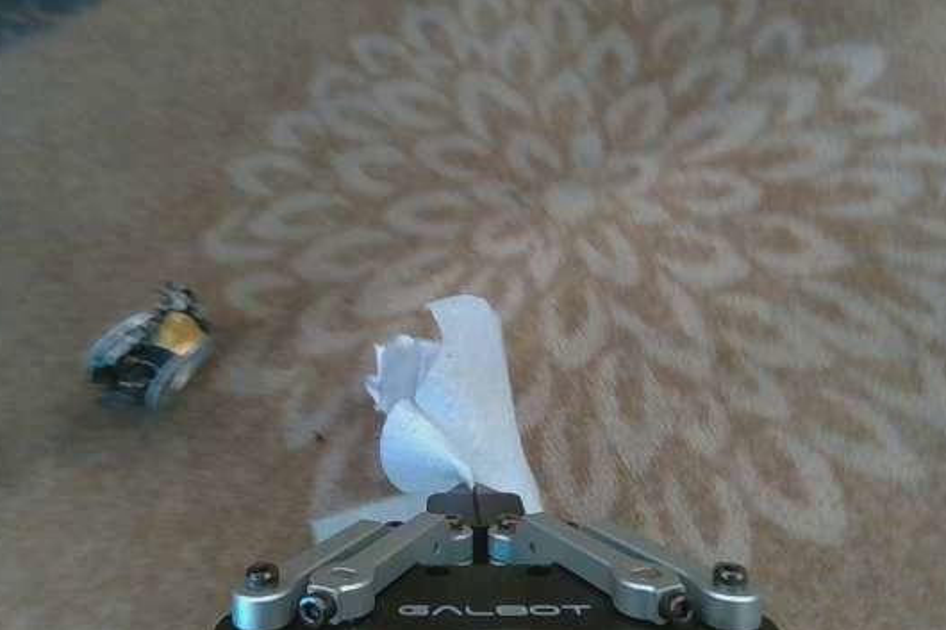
Let me know the depth of the small dark scrap. No need to be exact.
14 in
Would the small dark scrap make it through a 5 in-wide passage? True or false?
True
